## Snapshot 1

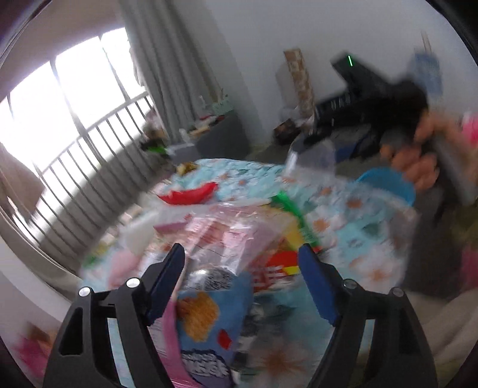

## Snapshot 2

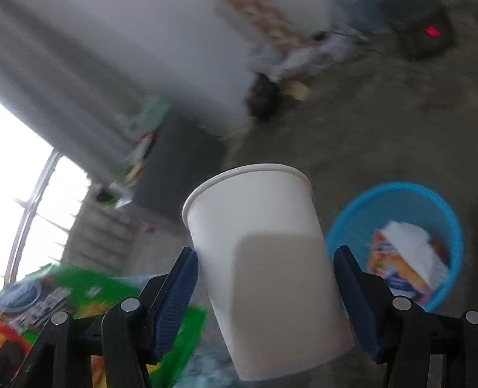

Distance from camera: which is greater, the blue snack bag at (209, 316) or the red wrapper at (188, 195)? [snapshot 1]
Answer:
red wrapper
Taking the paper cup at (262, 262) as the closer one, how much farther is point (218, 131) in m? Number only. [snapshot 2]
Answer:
1.43
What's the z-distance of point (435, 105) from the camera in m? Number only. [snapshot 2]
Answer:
0.58
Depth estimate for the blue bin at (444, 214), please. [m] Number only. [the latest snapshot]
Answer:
0.29
